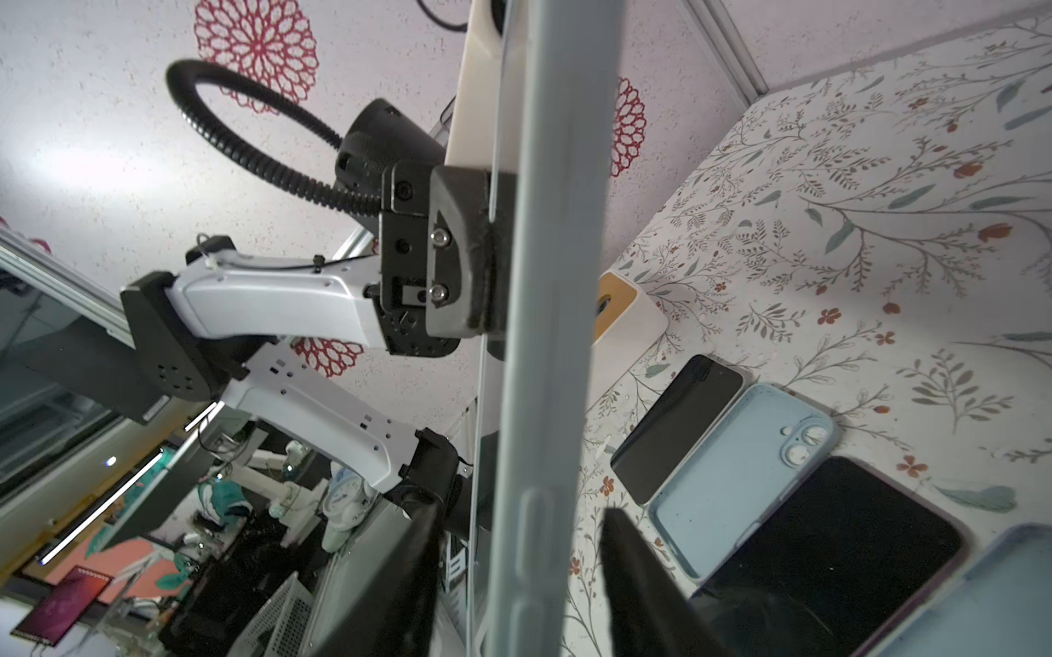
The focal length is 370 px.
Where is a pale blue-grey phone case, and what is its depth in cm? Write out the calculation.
Pixel: (732, 482)
Edge pixels: (671, 551), (804, 402)
Apparent size = sqrt((804 - 671)**2 + (551 - 402)**2) = 200 px
Actual size ~ 15.2 cm
Depth = focal length * actual size / apparent size = 370 * 15.2 / 200 = 28.1 cm
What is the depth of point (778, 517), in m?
0.254
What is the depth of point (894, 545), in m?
0.206
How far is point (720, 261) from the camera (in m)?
0.466
